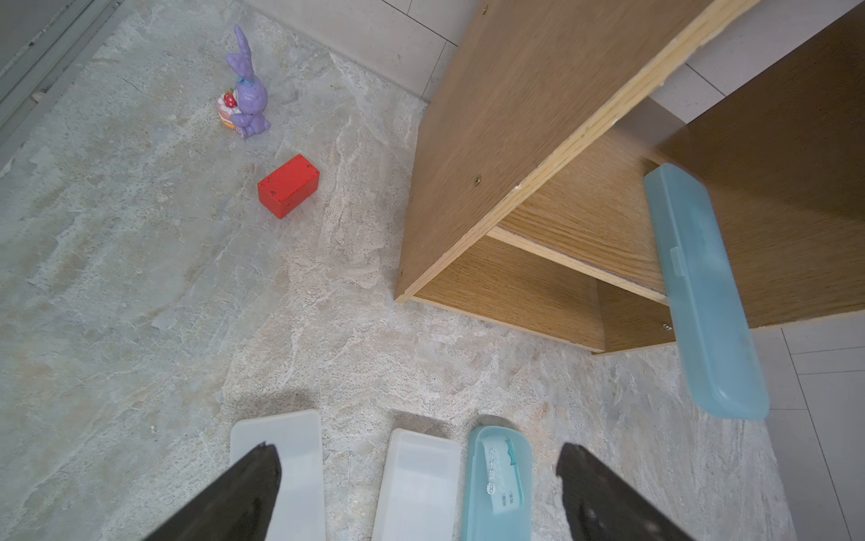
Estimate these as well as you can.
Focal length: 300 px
1. Checking: how far is the red block from my camera right now? In cm, please. Digits only.
30.0
2. Check the length of the red block. In cm, please. Digits only.
6.2
